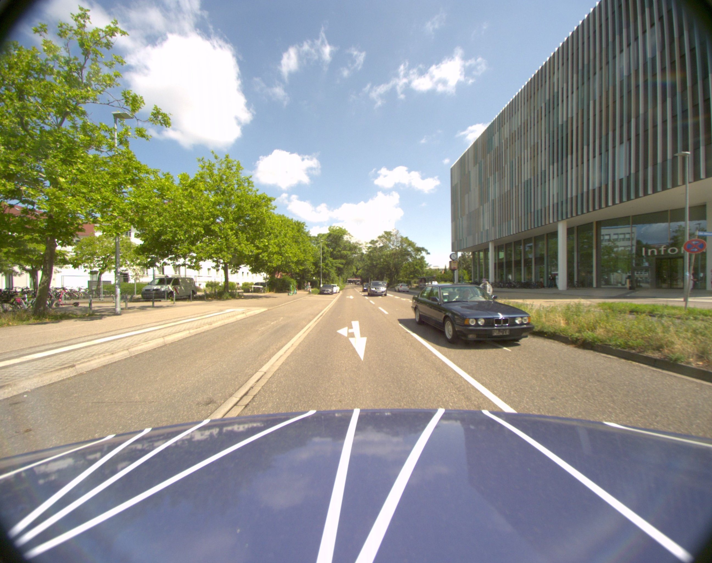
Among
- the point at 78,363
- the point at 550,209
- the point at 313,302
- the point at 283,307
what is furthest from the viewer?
the point at 550,209

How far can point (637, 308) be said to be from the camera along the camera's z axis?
40.9 ft

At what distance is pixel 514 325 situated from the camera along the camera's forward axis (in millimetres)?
7210

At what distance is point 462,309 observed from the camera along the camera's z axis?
21.3 feet

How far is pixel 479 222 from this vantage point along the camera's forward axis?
4638 cm

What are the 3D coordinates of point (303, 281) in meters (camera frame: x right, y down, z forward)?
(-11.66, -0.61, 54.20)

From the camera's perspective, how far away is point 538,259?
1507 inches

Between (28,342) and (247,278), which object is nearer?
(28,342)

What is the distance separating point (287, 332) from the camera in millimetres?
8563

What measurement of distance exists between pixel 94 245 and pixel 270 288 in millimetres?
17293

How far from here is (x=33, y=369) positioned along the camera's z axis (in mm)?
4367

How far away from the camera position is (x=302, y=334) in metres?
8.36

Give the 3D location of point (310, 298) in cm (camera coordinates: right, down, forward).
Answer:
(-497, 146, 2632)

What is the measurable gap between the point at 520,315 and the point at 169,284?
23351 mm

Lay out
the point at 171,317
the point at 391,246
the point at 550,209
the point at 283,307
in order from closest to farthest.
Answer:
the point at 171,317 < the point at 283,307 < the point at 550,209 < the point at 391,246

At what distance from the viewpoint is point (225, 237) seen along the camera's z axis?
60.4ft

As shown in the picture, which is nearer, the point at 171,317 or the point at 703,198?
the point at 171,317

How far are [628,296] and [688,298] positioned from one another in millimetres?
3070

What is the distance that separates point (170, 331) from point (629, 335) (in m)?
11.4

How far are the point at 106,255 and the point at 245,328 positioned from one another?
76.2 ft

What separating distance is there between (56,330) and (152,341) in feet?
13.7

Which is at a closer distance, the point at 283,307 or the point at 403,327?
the point at 403,327

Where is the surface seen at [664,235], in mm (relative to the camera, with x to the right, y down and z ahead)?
(30723, -4869, 24986)
